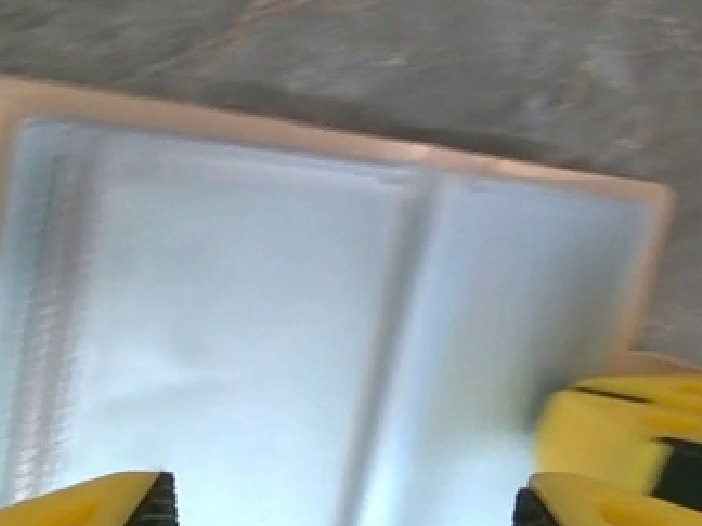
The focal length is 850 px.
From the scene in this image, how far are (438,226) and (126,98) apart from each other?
0.063 metres

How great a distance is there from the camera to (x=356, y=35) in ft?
0.475

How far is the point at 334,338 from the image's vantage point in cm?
15.3

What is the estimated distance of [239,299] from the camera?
5.51 inches

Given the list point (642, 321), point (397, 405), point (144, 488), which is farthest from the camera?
point (642, 321)

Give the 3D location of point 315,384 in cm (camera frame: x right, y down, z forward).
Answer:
(-0.6, 2.1, 15.3)

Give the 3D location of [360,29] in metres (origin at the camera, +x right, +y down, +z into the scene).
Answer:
(0.002, -0.041, 0.145)

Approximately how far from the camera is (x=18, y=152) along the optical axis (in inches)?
4.72

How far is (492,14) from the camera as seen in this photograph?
15.9 centimetres

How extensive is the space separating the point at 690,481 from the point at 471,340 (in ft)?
0.154

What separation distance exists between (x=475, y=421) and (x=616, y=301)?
0.049 m

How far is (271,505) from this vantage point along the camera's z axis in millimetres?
155

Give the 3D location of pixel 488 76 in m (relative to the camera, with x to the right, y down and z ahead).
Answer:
(0.027, -0.036, 0.163)

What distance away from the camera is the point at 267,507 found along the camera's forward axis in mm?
155

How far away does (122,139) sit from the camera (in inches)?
4.93

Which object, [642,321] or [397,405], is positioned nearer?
[397,405]

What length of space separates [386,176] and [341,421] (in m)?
0.046

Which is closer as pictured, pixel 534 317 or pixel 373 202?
pixel 373 202

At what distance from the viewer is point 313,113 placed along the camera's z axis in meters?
0.145

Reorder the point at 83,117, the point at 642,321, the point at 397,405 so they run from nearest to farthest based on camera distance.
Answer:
the point at 83,117 < the point at 397,405 < the point at 642,321

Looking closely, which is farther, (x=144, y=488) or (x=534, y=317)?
(x=534, y=317)

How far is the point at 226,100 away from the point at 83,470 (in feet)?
0.204

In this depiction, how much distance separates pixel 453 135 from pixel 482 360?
4.7cm
